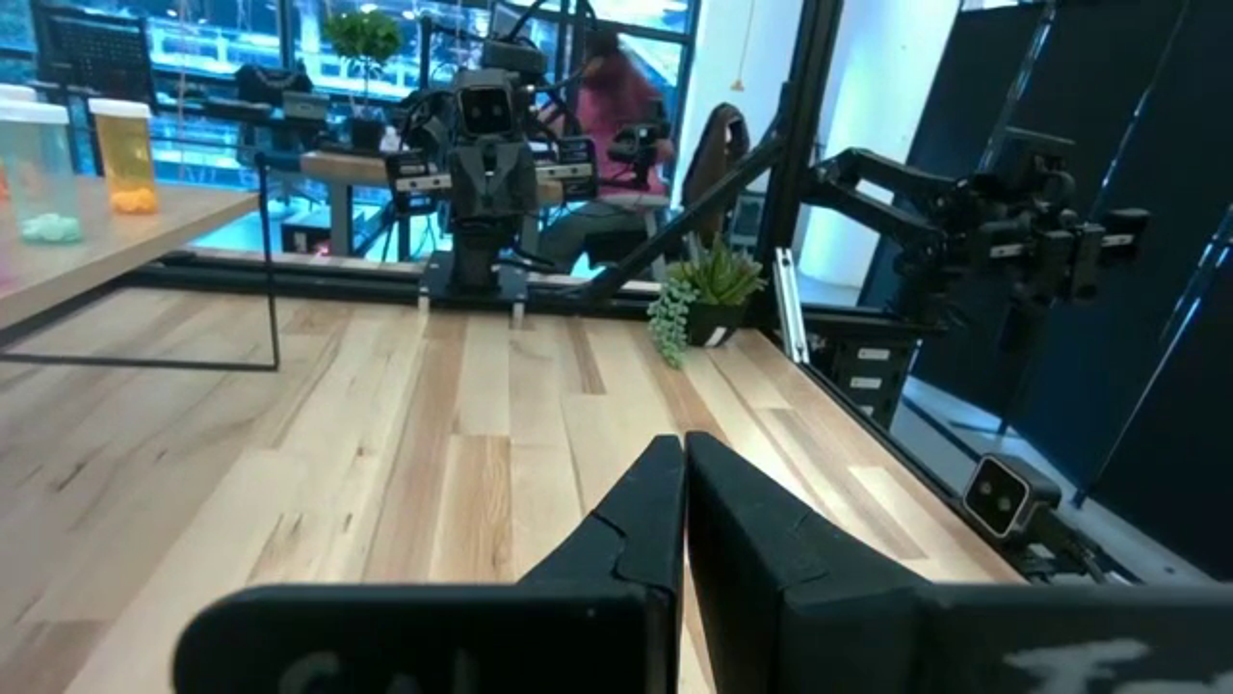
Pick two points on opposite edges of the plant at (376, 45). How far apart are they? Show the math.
True size ≈ 19.0 cm
Opposite edges: (349, 61), (400, 33)
Size in the image = √((400 − 349)² + (61 − 33)²) = 58 px
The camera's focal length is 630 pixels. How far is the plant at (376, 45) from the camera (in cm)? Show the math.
Distance from the camera = focal length × true size / size in the image = 630 × 19.0 / 58 = 206.4 cm
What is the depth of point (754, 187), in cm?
78.4
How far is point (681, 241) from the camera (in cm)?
77.5
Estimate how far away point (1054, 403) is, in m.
2.46
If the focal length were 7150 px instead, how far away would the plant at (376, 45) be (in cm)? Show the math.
Distance from the camera = focal length × true size / size in the image = 7150 × 19.0 / 58 = 2342.2 cm
